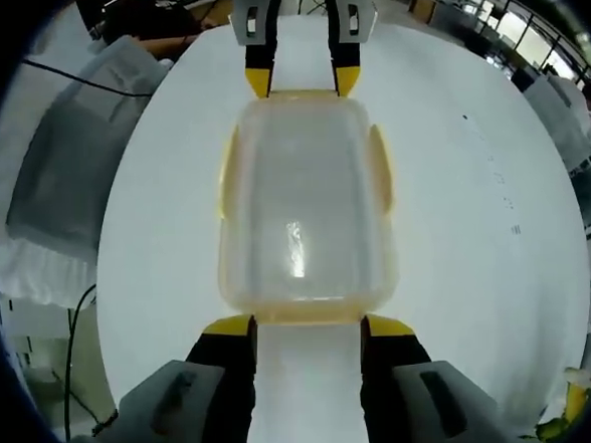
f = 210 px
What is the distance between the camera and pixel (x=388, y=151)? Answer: About 22.5 cm.
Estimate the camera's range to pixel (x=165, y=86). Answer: About 30.9 cm.
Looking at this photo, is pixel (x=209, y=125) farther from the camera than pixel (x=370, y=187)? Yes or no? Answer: Yes.
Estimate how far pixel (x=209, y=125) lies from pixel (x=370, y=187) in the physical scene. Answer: About 22.2 cm.
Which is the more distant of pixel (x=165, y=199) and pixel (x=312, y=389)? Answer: Pixel (x=165, y=199).
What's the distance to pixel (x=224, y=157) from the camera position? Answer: About 23.2 cm.
